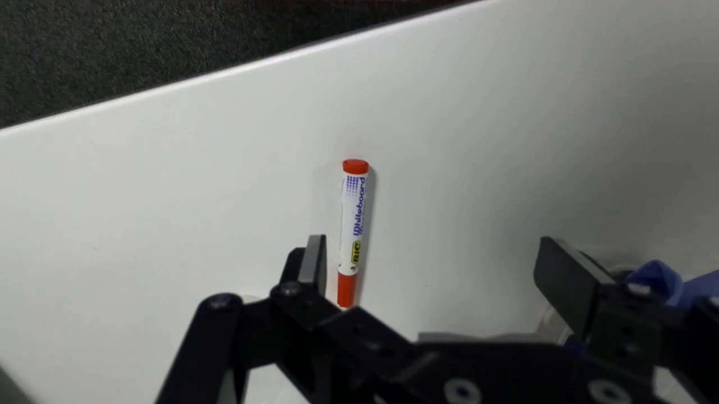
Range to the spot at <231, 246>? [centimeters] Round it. 34 cm
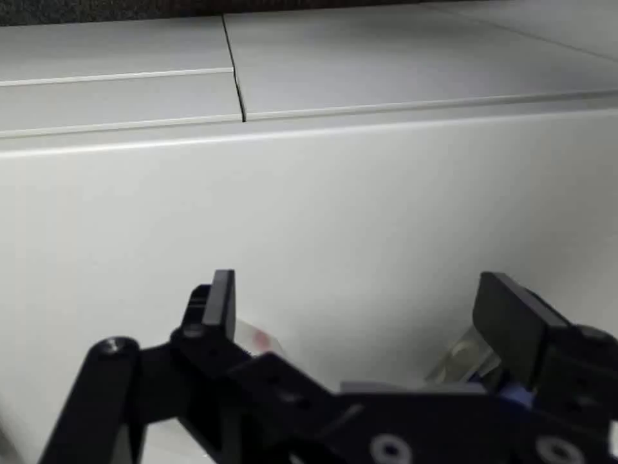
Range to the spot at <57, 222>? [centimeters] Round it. 37 cm
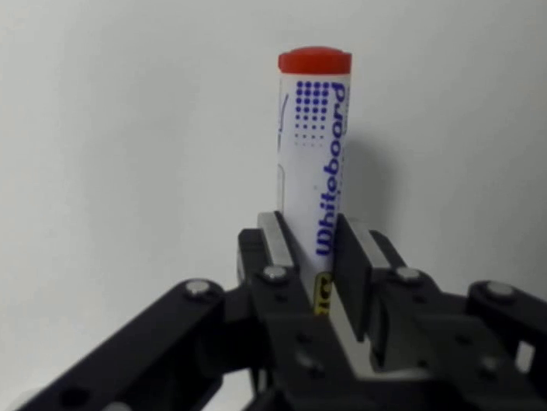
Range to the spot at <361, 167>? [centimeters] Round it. 22 cm
